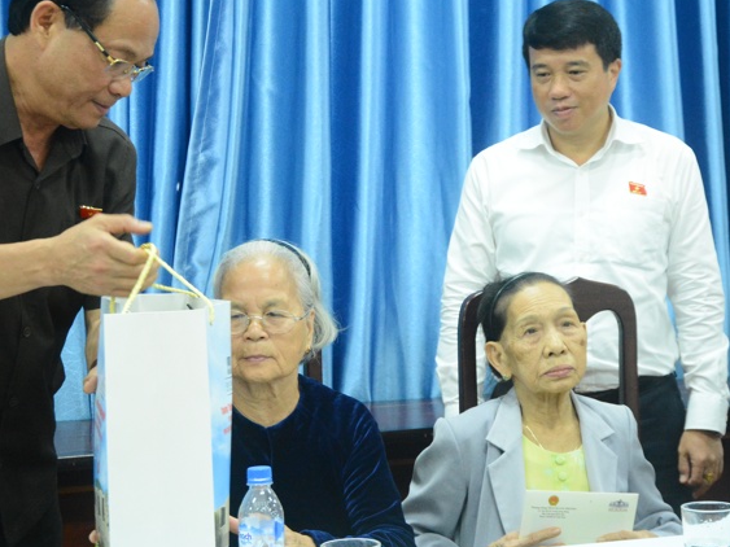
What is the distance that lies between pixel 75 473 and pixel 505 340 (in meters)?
1.10

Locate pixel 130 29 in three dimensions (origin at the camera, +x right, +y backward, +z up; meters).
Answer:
(-0.32, -1.59, 0.34)

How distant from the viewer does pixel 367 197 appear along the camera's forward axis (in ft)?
10.4

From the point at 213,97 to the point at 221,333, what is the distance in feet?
6.19

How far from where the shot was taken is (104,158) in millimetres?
1799

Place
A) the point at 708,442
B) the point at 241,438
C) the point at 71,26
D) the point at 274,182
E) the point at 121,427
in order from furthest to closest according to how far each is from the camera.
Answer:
1. the point at 274,182
2. the point at 708,442
3. the point at 241,438
4. the point at 71,26
5. the point at 121,427

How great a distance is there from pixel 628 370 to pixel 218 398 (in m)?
1.24

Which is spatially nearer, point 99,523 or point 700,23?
point 99,523

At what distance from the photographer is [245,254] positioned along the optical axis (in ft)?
6.73

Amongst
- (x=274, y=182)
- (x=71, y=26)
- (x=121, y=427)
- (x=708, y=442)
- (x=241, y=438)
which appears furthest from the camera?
(x=274, y=182)

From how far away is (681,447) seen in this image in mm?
2570

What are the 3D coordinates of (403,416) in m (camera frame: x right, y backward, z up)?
(0.10, -2.99, -0.38)

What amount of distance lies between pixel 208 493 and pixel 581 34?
1729mm

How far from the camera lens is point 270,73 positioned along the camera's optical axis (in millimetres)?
3095

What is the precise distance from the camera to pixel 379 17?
315 cm

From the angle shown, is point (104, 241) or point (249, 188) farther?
point (249, 188)

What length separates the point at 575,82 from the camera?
8.62ft

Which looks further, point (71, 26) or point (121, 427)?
point (71, 26)

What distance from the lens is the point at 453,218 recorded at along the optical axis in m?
3.25

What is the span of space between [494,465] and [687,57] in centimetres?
189

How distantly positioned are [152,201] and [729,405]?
5.21ft

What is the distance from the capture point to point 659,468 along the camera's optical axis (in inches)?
104

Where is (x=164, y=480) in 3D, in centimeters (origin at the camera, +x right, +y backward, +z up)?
(-21, -120, -22)
